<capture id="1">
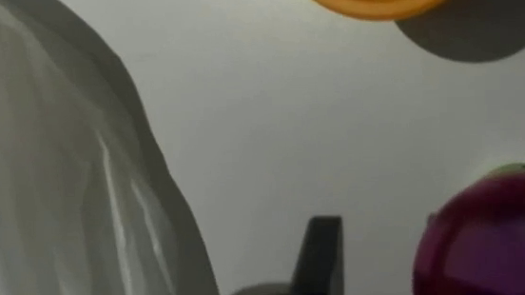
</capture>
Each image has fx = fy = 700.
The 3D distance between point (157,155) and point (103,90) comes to 27 mm.
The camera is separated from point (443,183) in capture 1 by 209 mm.
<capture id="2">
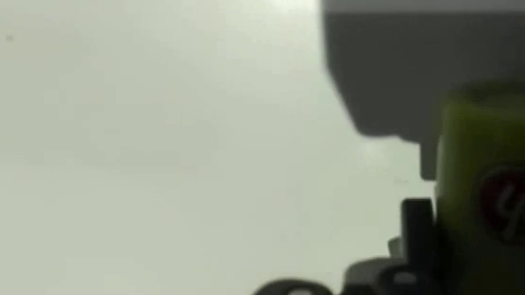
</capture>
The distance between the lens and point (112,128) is 207 mm.
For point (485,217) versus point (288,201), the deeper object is point (288,201).
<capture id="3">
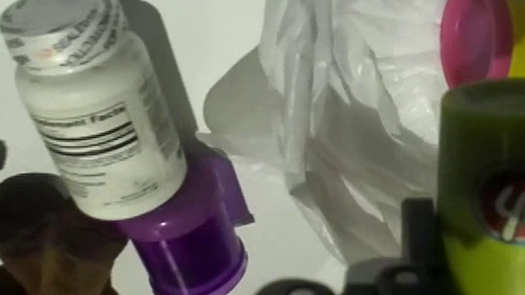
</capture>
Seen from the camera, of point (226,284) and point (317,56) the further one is point (226,284).
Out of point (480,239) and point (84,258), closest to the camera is point (480,239).
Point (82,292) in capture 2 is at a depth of 243 mm.
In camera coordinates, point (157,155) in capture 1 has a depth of 241 mm.
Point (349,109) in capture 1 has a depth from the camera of 216 mm.
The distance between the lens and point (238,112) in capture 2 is 197 mm.
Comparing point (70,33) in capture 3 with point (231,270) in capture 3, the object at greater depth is point (231,270) in capture 3.
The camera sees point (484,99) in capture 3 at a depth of 144 mm.
